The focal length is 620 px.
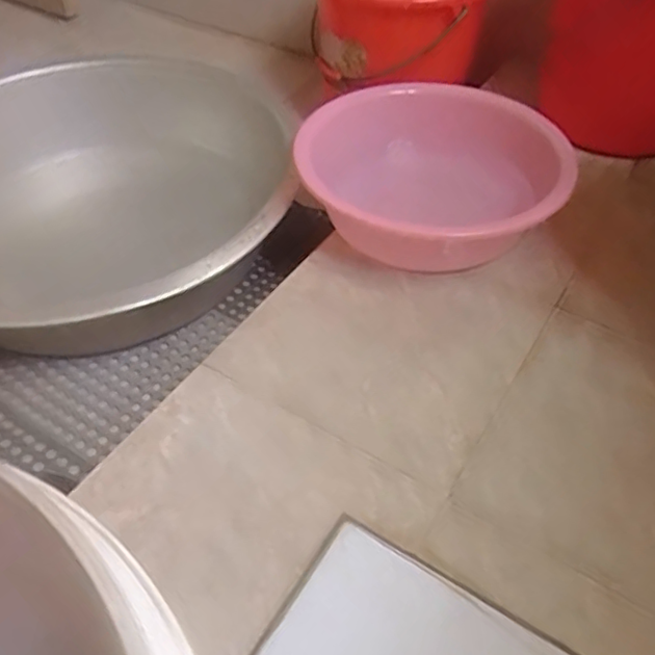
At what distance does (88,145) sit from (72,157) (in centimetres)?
3.8

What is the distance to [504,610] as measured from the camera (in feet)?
1.642

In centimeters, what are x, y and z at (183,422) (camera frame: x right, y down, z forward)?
(-14.6, 9.6, 62.9)

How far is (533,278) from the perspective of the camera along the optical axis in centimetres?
75.4

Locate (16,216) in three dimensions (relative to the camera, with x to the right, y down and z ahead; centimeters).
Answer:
(-57.0, -20.3, 113.7)

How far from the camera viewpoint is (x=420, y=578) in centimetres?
51.9

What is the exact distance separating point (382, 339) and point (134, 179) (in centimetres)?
66.3

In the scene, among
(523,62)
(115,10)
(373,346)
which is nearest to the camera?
(373,346)

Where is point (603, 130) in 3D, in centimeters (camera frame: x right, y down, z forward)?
(35.4, -25.3, 79.7)

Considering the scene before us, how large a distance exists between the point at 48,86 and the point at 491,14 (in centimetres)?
80.7

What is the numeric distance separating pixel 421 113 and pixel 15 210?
769mm

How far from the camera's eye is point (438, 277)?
2.470 ft

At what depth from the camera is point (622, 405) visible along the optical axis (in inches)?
24.44

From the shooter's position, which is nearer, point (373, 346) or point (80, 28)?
point (373, 346)

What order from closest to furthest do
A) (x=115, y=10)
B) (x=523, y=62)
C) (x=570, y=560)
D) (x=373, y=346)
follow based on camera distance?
(x=570, y=560), (x=373, y=346), (x=523, y=62), (x=115, y=10)

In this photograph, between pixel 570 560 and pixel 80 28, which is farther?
pixel 80 28

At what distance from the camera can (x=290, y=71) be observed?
1.351 meters

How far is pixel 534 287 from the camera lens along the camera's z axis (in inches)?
29.31

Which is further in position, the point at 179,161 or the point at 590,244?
the point at 179,161

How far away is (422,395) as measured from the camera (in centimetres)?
64.0

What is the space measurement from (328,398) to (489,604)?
0.242 meters

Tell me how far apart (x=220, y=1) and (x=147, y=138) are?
50.8 centimetres

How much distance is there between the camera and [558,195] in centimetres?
70.2
